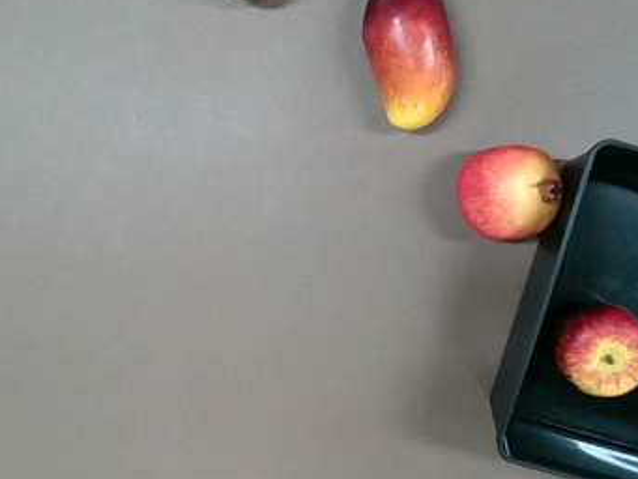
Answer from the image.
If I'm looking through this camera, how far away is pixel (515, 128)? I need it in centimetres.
Around 60.0 centimetres.
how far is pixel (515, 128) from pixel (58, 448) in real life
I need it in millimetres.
About 492 millimetres, straight-line.
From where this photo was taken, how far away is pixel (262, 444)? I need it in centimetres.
The camera is 63.9 centimetres from pixel (262, 444).
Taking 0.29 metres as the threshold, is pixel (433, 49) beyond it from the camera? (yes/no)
Yes.
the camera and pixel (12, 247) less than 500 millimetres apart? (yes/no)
No.
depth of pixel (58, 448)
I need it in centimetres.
About 65.4 centimetres from the camera.
